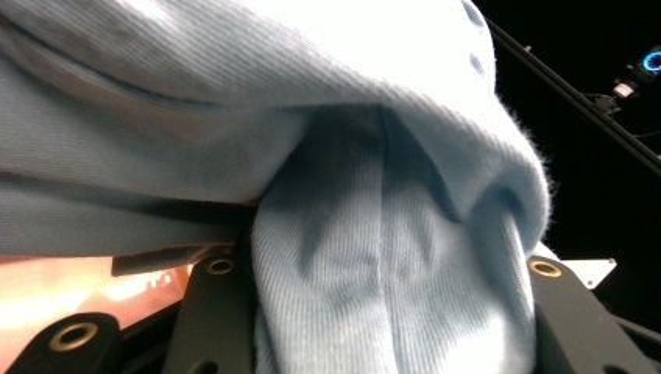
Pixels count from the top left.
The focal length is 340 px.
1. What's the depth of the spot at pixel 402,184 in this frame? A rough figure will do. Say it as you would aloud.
Seven centimetres
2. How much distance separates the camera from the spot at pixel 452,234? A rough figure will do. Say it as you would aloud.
Seven centimetres
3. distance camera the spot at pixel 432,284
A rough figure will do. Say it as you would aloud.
Seven centimetres
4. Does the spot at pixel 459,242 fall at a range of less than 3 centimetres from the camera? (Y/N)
N
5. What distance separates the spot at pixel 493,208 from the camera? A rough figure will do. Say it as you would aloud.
Seven centimetres
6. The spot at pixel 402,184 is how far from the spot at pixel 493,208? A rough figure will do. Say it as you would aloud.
Two centimetres
